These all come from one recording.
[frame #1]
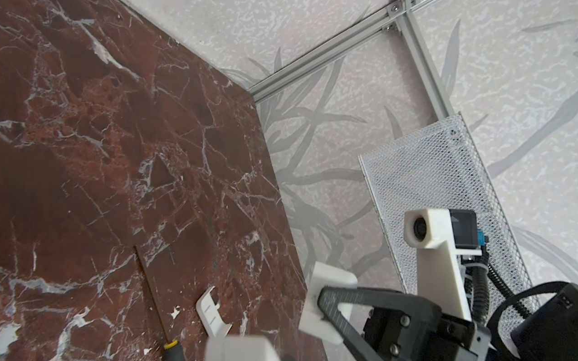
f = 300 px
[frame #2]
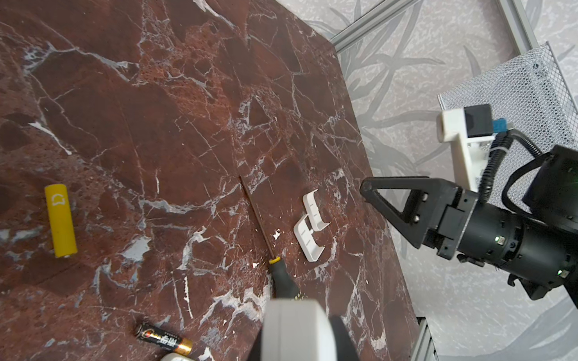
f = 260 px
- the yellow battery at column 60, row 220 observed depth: 175 mm
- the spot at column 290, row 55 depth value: 492 mm
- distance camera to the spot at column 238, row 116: 338 mm
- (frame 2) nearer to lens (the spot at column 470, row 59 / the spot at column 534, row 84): The spot at column 534, row 84
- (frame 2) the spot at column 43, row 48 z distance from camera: 202 mm
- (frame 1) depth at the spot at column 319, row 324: 232 mm
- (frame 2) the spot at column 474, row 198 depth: 229 mm
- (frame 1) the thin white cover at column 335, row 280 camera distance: 241 mm
